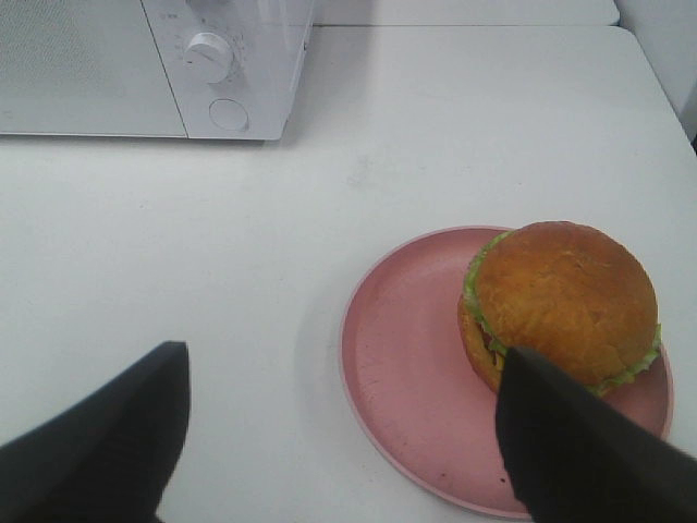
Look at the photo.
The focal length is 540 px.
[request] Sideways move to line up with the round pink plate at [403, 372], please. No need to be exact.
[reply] Right: 4 centimetres
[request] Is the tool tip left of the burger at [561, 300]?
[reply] Yes
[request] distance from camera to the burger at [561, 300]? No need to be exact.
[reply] 29 centimetres
